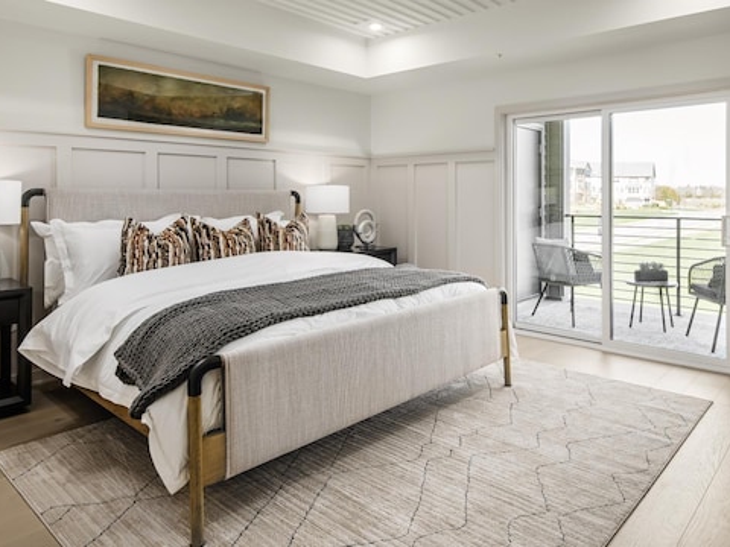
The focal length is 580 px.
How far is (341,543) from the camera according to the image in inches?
80.5

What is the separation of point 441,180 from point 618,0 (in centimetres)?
220

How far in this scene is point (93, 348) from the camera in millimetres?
2688

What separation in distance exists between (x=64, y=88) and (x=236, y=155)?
1.36 m

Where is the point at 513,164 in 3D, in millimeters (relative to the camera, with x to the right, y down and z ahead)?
(1325, -971, 5138)

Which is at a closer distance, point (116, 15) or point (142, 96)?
point (116, 15)

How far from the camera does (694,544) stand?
2.04 meters

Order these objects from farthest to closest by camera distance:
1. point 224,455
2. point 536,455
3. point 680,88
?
1. point 680,88
2. point 536,455
3. point 224,455

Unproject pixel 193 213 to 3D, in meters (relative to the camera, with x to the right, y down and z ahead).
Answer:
(-1.27, -0.45, 4.31)

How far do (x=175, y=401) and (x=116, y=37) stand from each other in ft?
9.51

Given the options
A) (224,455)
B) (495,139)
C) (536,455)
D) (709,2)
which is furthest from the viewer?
(495,139)

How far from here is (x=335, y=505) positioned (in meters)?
2.30

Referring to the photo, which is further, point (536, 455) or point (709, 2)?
point (709, 2)

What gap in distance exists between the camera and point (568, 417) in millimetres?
3193

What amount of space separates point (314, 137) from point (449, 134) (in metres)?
1.27

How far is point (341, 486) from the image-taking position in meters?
2.44

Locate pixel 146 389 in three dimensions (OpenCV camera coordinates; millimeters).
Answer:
(-822, 438, 2185)

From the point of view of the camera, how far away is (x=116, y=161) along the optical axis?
4.08 metres

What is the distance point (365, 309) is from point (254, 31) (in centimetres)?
258

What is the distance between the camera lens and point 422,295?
3214 mm

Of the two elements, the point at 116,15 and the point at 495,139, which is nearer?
the point at 116,15

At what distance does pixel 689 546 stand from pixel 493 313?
1717 millimetres

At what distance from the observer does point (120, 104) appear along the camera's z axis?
159 inches
